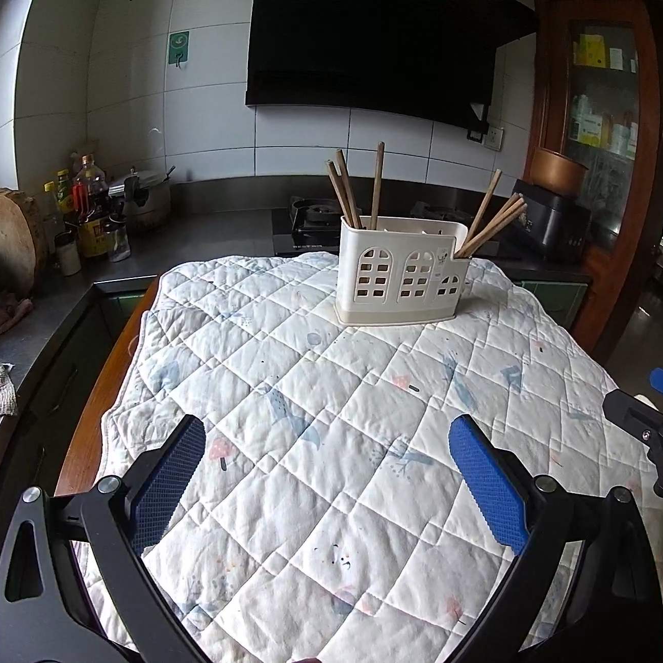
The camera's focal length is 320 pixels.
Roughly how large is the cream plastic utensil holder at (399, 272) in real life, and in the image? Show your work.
Physical size ≈ 15.8 cm
Edge pixels: (400, 324), (406, 218)
Apparent size = √((406 - 400)² + (324 - 218)²) = 106 px
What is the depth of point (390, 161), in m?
1.058
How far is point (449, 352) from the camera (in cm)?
41.1
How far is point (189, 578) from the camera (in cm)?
16.7
